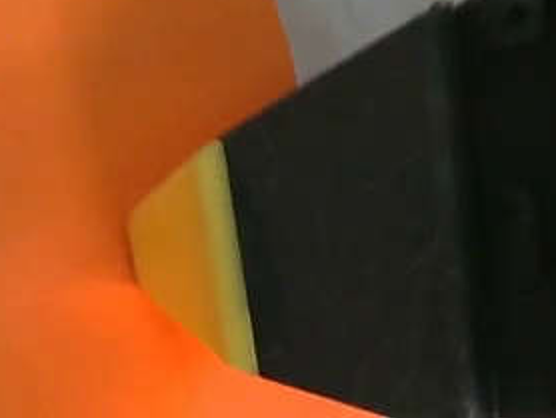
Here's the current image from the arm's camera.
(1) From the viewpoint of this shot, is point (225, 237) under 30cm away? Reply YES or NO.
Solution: YES.
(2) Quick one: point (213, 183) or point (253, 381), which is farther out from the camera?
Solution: point (253, 381)
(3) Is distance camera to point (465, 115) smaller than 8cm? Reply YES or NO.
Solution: NO.
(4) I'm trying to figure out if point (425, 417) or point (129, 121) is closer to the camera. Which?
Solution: point (425, 417)
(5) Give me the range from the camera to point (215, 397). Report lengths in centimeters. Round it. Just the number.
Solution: 15
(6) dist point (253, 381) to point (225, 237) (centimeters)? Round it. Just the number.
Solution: 5
